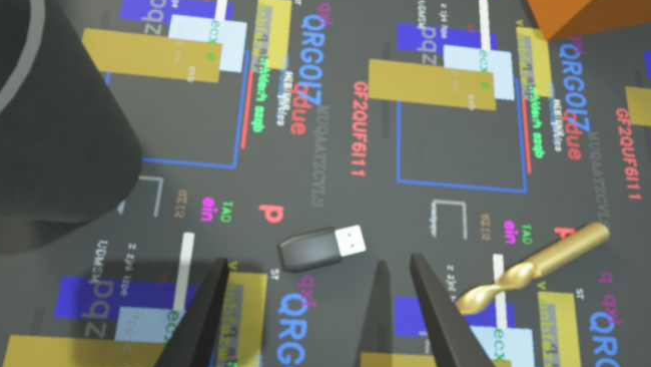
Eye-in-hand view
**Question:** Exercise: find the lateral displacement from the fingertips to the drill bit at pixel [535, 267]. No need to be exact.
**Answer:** 0.10 m right

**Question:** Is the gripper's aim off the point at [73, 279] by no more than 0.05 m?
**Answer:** no

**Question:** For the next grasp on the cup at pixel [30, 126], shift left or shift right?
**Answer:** left

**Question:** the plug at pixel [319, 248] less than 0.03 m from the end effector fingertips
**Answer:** yes

